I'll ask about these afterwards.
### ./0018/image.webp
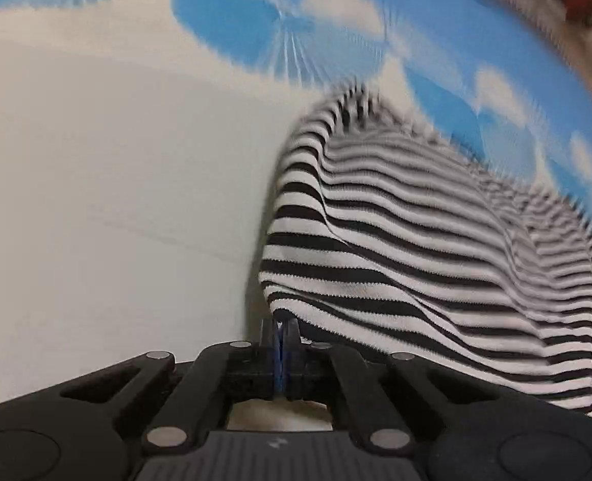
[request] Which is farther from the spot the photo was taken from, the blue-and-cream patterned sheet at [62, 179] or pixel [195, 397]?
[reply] the blue-and-cream patterned sheet at [62, 179]
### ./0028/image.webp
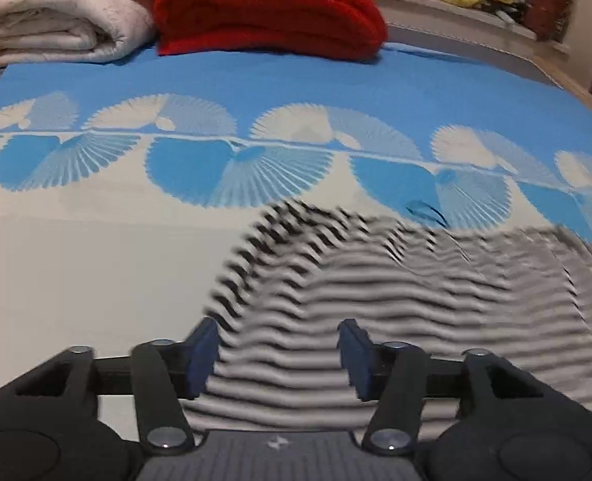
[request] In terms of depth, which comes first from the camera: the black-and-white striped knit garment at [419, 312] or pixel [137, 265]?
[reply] the black-and-white striped knit garment at [419, 312]
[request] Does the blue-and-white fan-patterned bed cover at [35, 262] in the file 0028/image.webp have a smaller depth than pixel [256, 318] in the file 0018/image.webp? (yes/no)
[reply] no
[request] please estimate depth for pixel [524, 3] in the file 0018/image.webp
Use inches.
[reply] 42.2 inches
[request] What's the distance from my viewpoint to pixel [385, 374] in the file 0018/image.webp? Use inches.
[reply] 3.7 inches
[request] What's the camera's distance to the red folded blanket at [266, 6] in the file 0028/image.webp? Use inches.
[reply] 29.4 inches
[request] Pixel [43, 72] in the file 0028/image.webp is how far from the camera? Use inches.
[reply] 28.3 inches
